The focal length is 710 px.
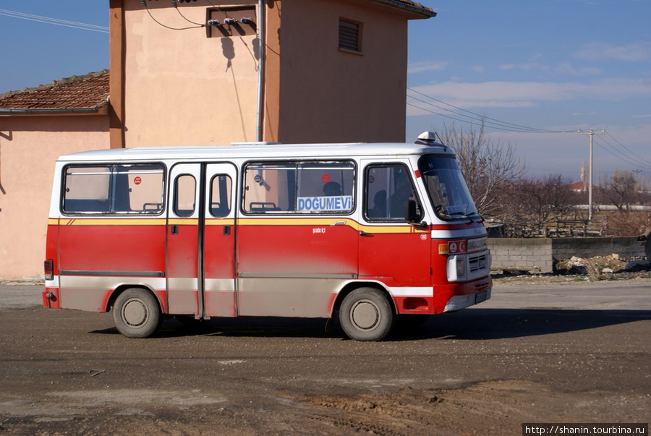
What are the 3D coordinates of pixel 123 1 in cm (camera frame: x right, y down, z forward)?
(-516, -552, 1817)

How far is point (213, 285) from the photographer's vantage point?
995 centimetres

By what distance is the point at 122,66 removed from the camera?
18.2m

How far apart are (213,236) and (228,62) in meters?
8.53

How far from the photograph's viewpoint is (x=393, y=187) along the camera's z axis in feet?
30.9

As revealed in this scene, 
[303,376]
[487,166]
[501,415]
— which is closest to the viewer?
[501,415]

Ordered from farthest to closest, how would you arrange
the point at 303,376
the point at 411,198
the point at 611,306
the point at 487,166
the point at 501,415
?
the point at 487,166 → the point at 611,306 → the point at 411,198 → the point at 303,376 → the point at 501,415

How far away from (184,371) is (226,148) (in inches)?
134

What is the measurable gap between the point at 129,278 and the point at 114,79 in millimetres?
9429

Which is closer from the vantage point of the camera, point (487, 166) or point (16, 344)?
point (16, 344)

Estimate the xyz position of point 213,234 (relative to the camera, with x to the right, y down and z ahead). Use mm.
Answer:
(-1564, 233, 9961)

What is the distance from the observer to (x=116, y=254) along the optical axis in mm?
10328

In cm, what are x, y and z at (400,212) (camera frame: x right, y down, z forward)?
(98, -8, 934)

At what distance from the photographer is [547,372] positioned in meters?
7.50

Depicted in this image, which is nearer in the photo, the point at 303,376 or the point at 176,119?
the point at 303,376

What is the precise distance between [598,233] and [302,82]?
28740 mm

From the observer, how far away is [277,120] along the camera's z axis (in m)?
17.0

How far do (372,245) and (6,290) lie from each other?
11144 mm

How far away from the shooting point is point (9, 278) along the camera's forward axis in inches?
747

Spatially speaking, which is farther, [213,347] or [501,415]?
[213,347]

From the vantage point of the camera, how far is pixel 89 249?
34.2 ft

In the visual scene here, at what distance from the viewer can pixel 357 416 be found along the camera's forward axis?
6.19 m

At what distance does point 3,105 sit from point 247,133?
7.38 metres
